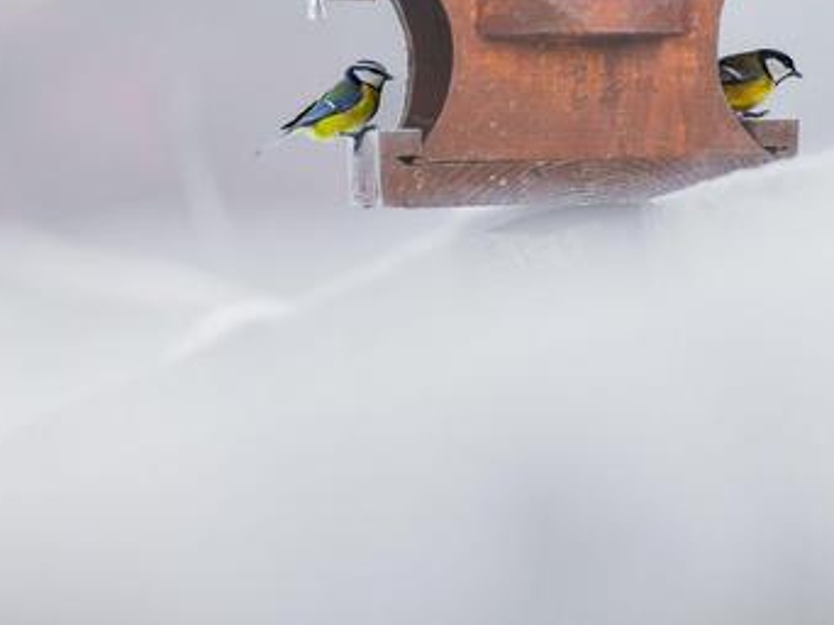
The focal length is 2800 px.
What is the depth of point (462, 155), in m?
1.73
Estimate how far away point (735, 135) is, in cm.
178.9
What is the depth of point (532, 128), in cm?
174.6
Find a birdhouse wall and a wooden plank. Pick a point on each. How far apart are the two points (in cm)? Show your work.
Birdhouse wall: pixel (579, 10), depth ≈ 174.0 cm
Wooden plank: pixel (542, 179), depth ≈ 175.4 cm
Gap across the image ≈ 10.7 cm
Depth gap = 175.4 − 174.0 = 1.4 cm
Total distance = √(gap across the image² + depth gap²) = √(10.7² + 1.4²) = 10.8 cm
